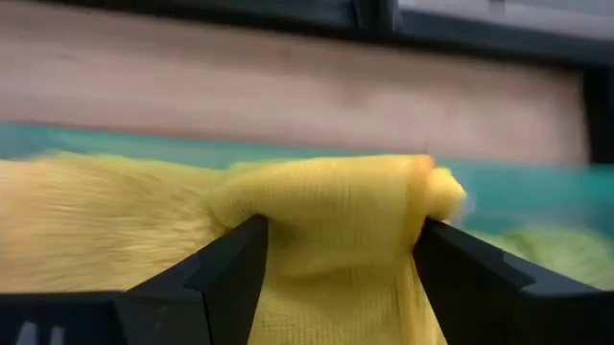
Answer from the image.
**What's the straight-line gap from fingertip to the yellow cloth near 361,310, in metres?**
roughly 0.031 metres

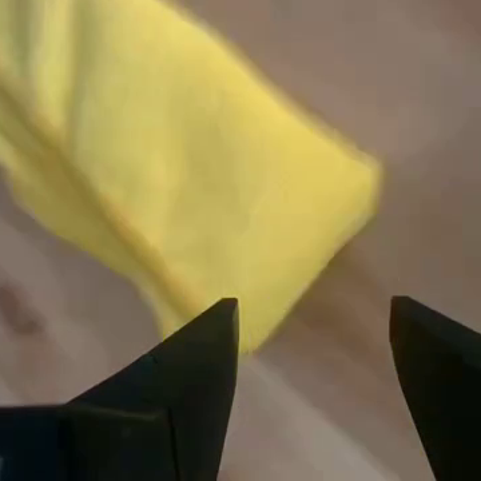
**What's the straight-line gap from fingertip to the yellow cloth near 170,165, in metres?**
roughly 0.098 metres

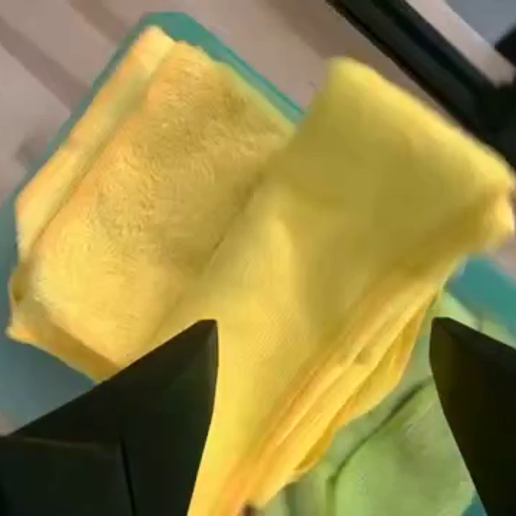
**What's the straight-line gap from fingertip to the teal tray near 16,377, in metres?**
roughly 0.236 metres

